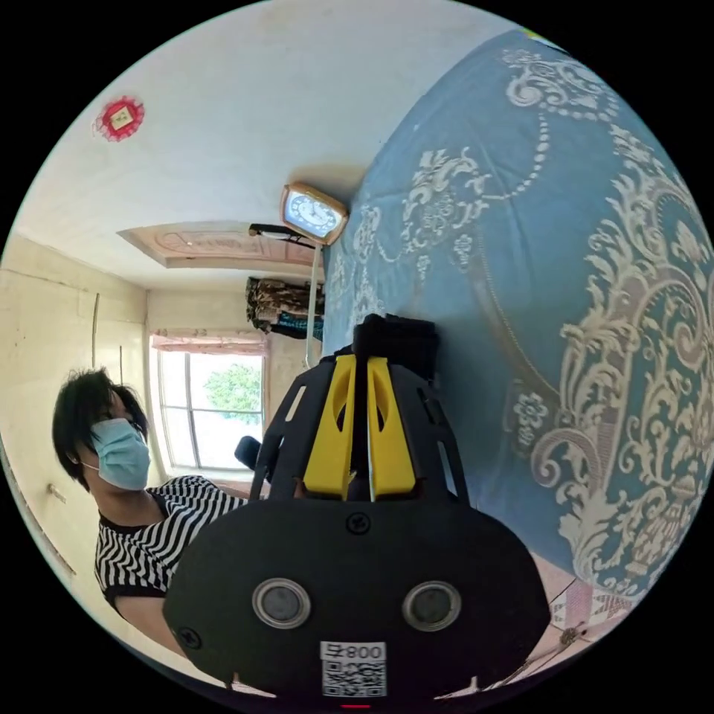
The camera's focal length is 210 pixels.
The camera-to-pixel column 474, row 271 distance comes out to 0.26 m.
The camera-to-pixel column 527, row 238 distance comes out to 0.18 m.
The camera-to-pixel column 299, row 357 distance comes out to 3.27 m.
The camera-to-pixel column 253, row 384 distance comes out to 3.22 m.
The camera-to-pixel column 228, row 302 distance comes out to 2.78 m.
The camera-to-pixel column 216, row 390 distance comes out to 3.04 m.
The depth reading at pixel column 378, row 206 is 0.57 m.
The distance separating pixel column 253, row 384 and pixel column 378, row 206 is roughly 3.34 m.
